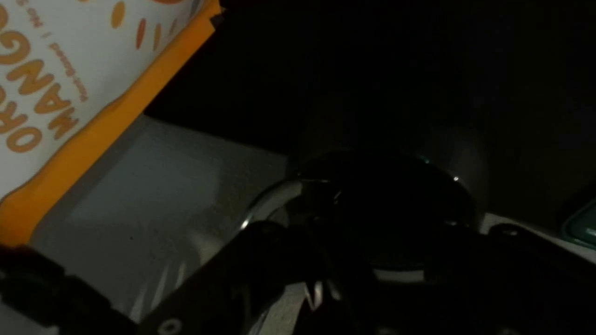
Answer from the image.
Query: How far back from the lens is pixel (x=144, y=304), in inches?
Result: 7.4 inches
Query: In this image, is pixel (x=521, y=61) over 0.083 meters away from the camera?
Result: yes
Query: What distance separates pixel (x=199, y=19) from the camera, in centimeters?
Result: 18.9 centimeters
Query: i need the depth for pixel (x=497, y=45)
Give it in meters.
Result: 0.199 meters
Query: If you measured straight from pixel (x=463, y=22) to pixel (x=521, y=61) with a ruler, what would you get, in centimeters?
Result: 4.4 centimeters
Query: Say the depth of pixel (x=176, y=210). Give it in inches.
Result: 9.2 inches
